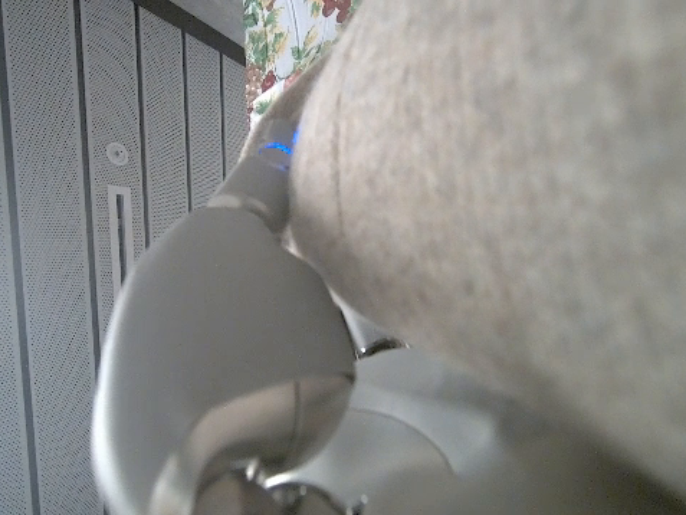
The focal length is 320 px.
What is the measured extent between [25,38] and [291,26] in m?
0.86

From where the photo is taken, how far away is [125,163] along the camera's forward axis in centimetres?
109.0

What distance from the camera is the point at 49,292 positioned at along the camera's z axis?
0.87 m

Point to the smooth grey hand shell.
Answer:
(225, 357)

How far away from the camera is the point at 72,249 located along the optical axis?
932 mm

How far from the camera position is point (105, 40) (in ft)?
3.42

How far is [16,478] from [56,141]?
3.117ft

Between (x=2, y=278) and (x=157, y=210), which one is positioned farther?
(x=157, y=210)

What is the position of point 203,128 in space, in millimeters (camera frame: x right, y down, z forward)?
(-638, -536, 1391)

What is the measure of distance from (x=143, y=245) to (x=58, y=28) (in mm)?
675

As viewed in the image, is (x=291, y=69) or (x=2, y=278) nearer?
(x=291, y=69)

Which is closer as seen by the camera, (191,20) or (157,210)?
(157,210)

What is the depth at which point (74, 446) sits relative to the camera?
91.3 cm

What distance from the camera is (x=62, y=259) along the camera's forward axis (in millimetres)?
908

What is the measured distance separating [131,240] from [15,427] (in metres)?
0.63

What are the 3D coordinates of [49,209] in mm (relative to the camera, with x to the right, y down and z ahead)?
(-919, -141, 881)

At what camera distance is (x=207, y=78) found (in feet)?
4.65

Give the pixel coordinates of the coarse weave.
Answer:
[527, 200]

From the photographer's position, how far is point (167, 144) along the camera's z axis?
123.4 cm
